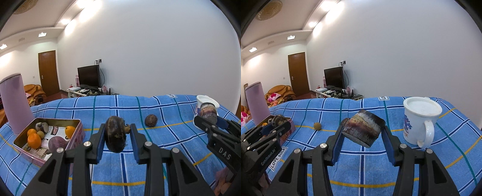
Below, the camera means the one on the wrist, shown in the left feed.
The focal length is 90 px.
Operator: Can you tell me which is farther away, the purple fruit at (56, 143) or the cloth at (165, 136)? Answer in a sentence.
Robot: When the purple fruit at (56, 143) and the cloth at (165, 136) are compared by camera distance, the farther is the cloth.
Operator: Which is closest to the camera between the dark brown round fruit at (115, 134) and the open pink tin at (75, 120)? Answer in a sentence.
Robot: The nearer to the camera, of the dark brown round fruit at (115, 134) and the open pink tin at (75, 120), is the dark brown round fruit.
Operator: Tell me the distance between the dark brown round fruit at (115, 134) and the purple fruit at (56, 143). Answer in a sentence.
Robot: The distance from the dark brown round fruit at (115, 134) to the purple fruit at (56, 143) is 14.5cm.
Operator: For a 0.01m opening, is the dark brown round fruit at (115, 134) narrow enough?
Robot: no
